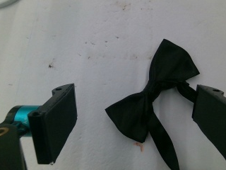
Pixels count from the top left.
(1) Is point (145, 21) more distant from the camera than 30 centimeters? (yes/no)
Solution: No
(2) Give an estimate of the distance between point (94, 93) and point (145, 21). Use centimetres.
Solution: 10.2 centimeters
(3) In this picture, how far from the camera is point (185, 49) in centimetres?
Solution: 16.0 centimeters
(4) What's the distance to point (5, 74) from the camera position in centimetres?
Solution: 20.5 centimeters
(5) Does the camera see point (94, 93) from a shorter distance than point (29, 36)? (yes/no)
Solution: Yes
(6) From this vantage point, how far off is point (160, 69) in centimetres?
Solution: 14.6 centimeters
(7) the depth at point (106, 82) in centimetres?
Solution: 17.2 centimeters
(8) How much is the distance from point (5, 74) to point (29, 36) in centimetres?
Solution: 5.8 centimeters
